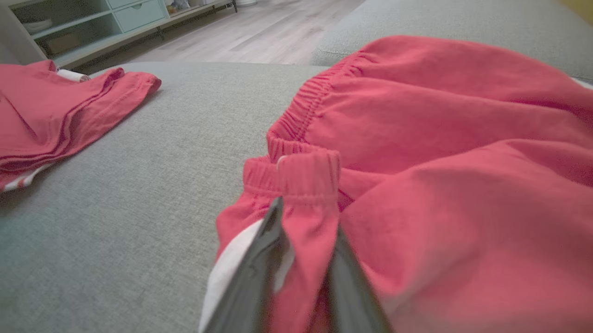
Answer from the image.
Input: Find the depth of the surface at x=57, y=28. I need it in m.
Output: 1.306
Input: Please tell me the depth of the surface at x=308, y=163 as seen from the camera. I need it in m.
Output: 0.081
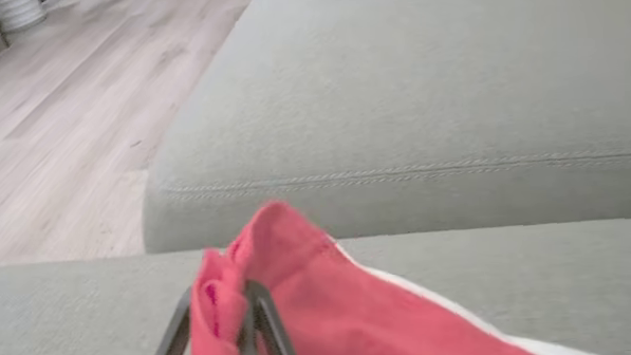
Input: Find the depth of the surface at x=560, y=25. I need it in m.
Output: 0.548
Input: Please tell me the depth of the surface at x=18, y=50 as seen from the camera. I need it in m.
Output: 2.522
